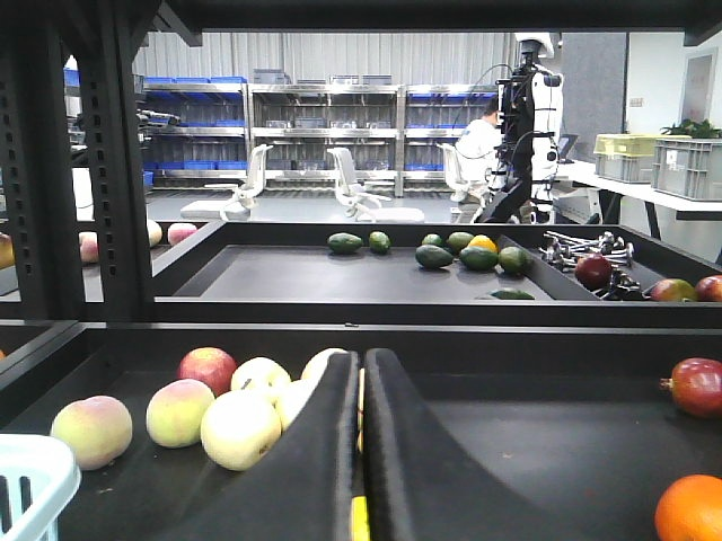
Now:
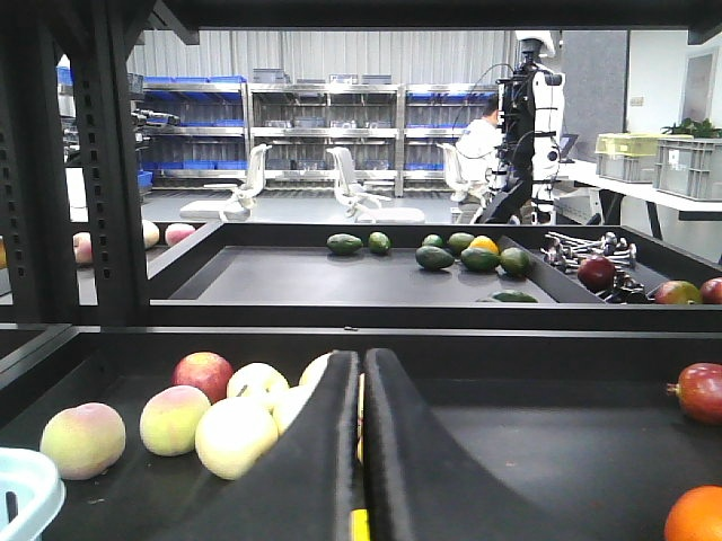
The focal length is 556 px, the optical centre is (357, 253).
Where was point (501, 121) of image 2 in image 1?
[500, 121]
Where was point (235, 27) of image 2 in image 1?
[237, 29]
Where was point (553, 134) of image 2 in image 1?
[552, 135]
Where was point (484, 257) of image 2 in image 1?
[483, 256]
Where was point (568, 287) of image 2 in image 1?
[565, 286]
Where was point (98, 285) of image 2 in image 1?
[104, 282]
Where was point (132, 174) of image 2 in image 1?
[138, 173]
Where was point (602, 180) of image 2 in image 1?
[601, 181]
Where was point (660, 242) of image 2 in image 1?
[658, 242]
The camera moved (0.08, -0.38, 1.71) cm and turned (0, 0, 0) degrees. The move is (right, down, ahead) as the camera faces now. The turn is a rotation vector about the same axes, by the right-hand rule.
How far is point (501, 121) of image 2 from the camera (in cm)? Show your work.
In image 1: (500, 121)
Lens distortion: small
Without the rotation = (500, 121) rotated by (0, 0, 0) degrees = (500, 121)
Parallax in x = 500 − 501 = -1 px, too small to triangulate
Estimated depth ≈ 255.5 cm
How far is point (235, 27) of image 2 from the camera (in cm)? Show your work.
In image 1: (237, 29)
Lens distortion: small
Without the rotation = (237, 29) rotated by (0, 0, 0) degrees = (237, 29)
Parallax in x = 237 − 235 = 2 px, too small to triangulate
Estimated depth ≈ 112.9 cm
